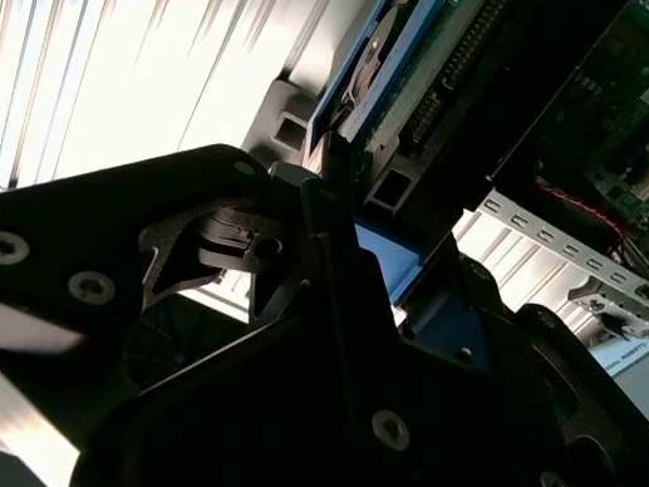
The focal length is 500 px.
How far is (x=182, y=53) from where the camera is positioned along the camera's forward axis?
442mm

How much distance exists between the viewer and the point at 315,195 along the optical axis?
0.367 feet

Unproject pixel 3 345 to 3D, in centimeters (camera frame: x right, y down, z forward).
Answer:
(-4.3, 1.4, 6.8)

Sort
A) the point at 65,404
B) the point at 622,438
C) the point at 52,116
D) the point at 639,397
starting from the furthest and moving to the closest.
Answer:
the point at 639,397 → the point at 52,116 → the point at 622,438 → the point at 65,404

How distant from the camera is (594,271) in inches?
13.05

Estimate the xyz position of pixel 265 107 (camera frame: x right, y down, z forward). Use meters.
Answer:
(-0.054, -0.126, 0.456)

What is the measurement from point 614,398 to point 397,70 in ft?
0.331

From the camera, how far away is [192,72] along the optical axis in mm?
450

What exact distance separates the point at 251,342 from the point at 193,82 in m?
0.425

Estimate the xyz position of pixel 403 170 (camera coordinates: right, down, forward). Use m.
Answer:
(0.021, -0.020, 0.131)

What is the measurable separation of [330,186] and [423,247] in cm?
3.5

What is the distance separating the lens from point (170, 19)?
42.6 centimetres

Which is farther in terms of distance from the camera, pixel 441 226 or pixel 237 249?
pixel 441 226

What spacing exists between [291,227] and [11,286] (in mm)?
58

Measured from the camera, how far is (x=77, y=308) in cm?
6.8

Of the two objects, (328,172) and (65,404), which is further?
(328,172)

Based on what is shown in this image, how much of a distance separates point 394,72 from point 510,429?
0.343 ft

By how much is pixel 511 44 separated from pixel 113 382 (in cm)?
10.7

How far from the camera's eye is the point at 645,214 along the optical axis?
475 mm

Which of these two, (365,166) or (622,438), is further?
(365,166)

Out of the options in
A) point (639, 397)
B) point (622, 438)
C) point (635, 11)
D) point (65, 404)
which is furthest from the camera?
point (639, 397)

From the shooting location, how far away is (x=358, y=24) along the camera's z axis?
41.3 centimetres

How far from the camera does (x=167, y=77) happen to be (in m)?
0.454
